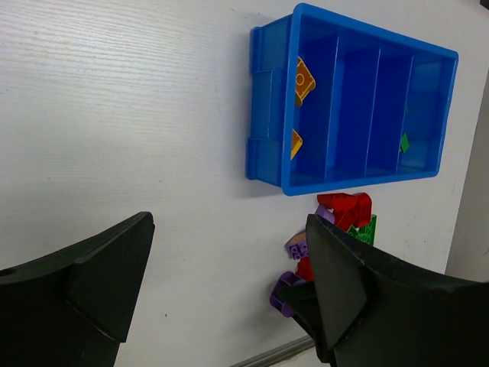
I'd like to know the width of the blue tray. In inches, please. Leave out the unit.
7.8
Find the distance between the small square green brick at pixel (403, 138) and the blue tray at pixel (384, 82). In inches, please. Leave out the unit.
4.1
From the camera, how far is the small square green brick at pixel (403, 138)? In inches, please. Leave out the unit.
20.4
